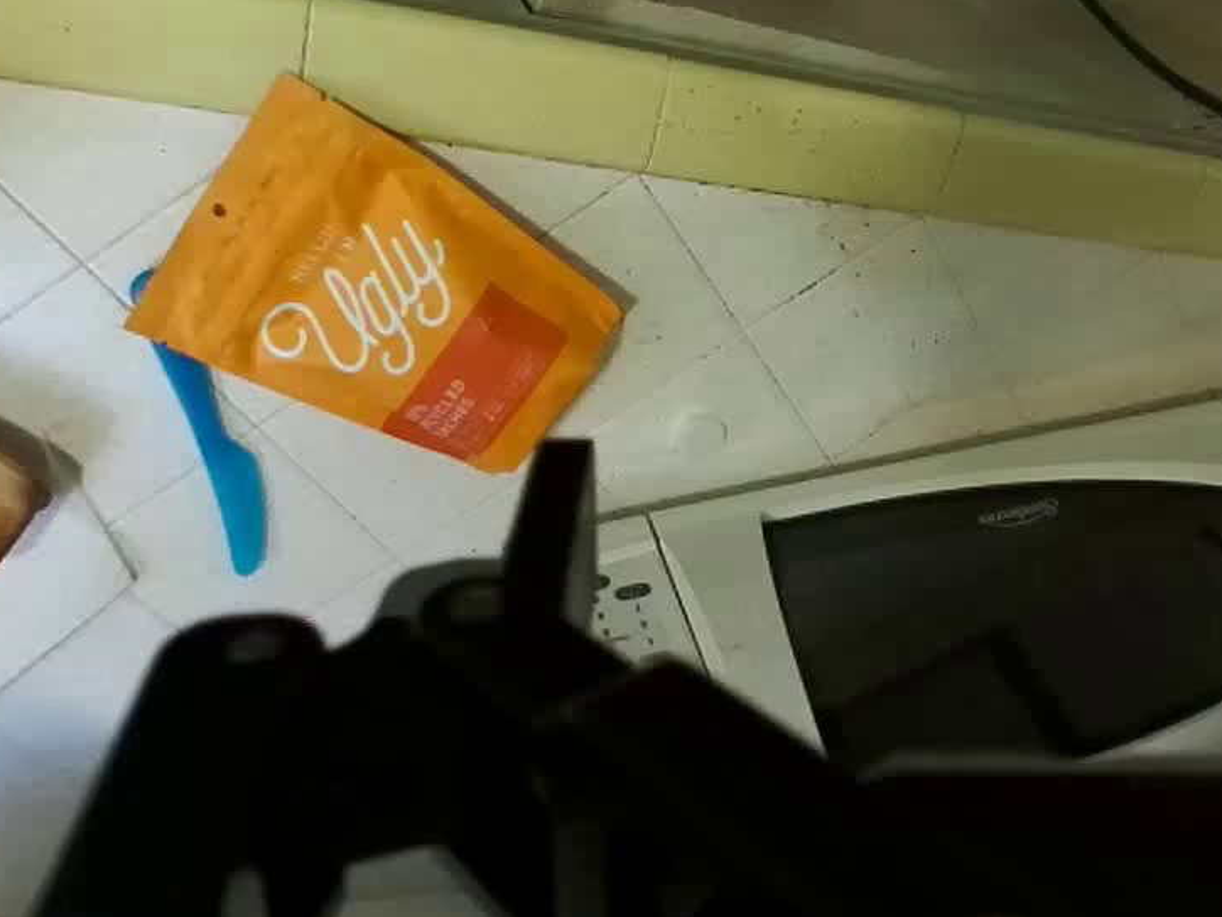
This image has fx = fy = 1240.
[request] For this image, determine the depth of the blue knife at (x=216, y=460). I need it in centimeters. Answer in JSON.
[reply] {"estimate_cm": 59.3}
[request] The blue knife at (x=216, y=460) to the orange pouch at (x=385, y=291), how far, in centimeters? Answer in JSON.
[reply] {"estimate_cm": 14.5}
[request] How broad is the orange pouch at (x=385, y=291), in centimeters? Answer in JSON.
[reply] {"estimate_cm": 11.9}
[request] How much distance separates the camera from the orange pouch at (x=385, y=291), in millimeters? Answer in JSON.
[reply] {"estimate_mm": 520}
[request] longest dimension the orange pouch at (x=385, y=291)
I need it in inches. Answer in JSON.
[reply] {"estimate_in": 7.5}
